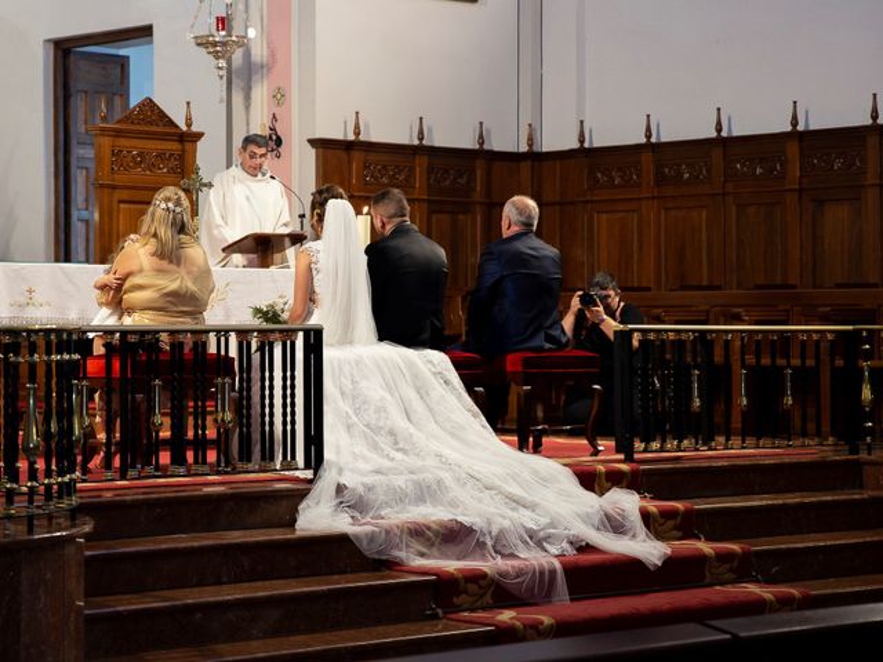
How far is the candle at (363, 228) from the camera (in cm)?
1013.3
